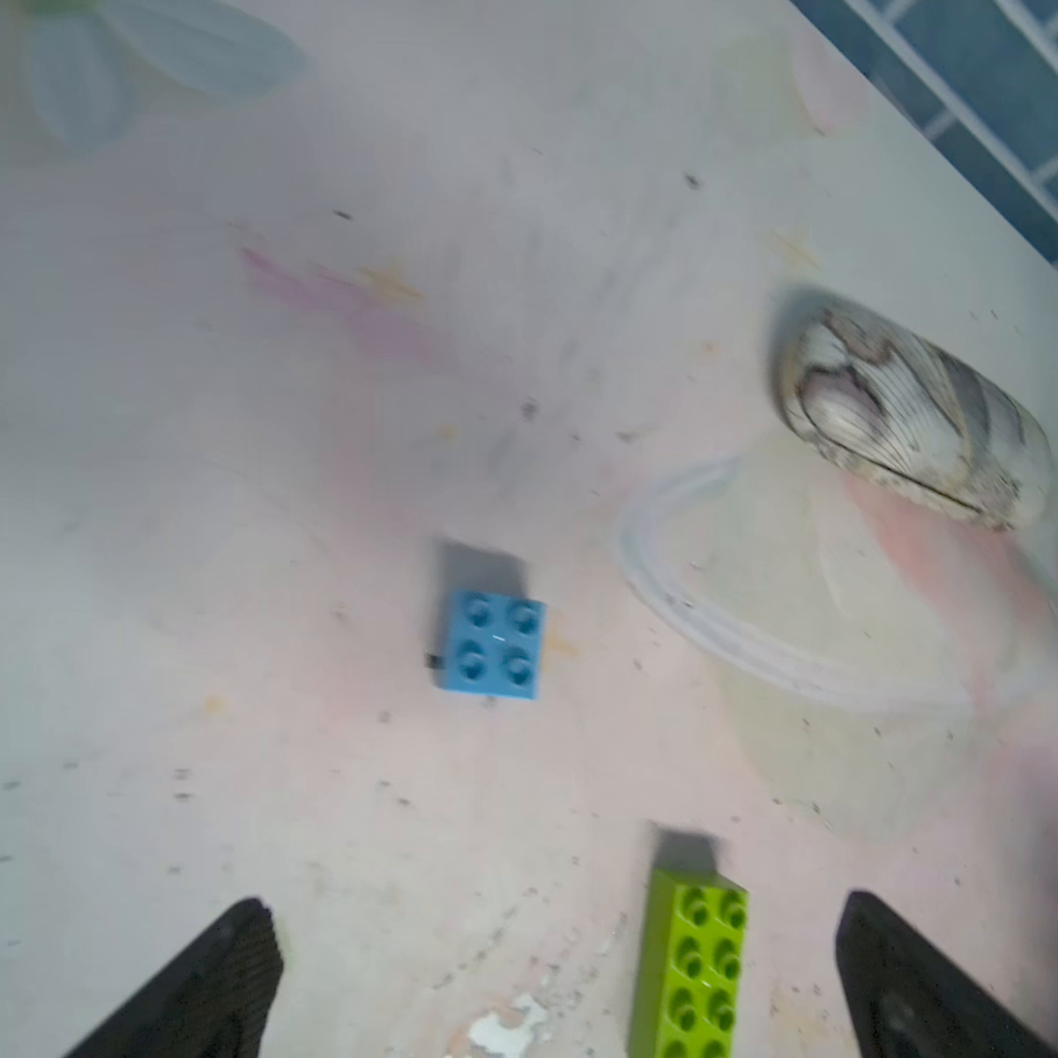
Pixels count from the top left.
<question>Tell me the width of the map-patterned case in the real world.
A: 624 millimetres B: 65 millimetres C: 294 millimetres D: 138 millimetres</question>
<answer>B</answer>
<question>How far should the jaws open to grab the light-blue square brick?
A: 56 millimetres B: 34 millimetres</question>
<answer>B</answer>
